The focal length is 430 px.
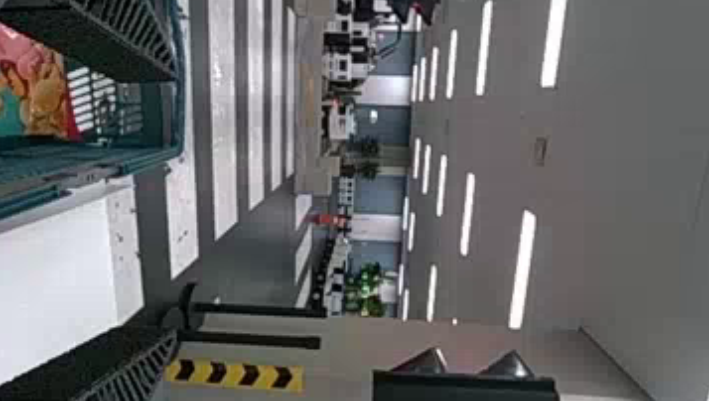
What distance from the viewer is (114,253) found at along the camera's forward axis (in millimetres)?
1864

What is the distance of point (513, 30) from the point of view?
495.0 cm

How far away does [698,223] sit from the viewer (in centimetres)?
211.6

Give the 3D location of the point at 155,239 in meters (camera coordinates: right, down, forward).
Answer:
(-1.057, 0.207, 2.244)

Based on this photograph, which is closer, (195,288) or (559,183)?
(195,288)

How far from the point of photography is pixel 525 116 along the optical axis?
443.9 centimetres

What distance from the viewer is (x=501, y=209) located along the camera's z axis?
5018mm

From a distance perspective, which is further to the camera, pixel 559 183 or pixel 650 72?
pixel 559 183

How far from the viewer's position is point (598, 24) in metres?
3.114

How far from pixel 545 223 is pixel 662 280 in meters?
1.513

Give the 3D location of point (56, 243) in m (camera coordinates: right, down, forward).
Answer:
(-0.343, 0.049, 0.478)

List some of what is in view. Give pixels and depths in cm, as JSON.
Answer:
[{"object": "red bag", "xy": [22, 92], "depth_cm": 35.4}]

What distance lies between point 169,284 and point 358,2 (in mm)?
8218

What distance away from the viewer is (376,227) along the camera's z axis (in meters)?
13.491

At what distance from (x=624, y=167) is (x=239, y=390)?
2680 millimetres

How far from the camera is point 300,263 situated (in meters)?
7.584

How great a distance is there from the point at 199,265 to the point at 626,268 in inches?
106.46

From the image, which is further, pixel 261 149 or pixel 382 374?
pixel 261 149
